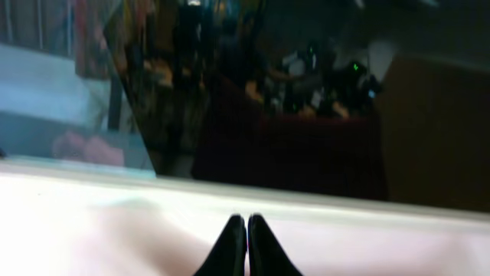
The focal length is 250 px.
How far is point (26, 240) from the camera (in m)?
0.396
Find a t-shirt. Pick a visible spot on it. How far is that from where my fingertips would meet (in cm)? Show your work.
Where the fingertips would meet: at (244, 226), depth ≈ 9.5 cm
T-shirt: at (239, 62), depth ≈ 38.2 cm
Ahead = object depth − fingertip depth = 38.2 − 9.5 = 28.7 cm
Right of the fingertips ≈ -1.1 cm
Down from the fingertips ≈ -15.0 cm
Distance = √(ahead² + right² + down²) = √(28.7² + (-1.1)² + (-15.0)²) = 32.4 cm
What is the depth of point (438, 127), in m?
0.518
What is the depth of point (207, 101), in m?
0.402
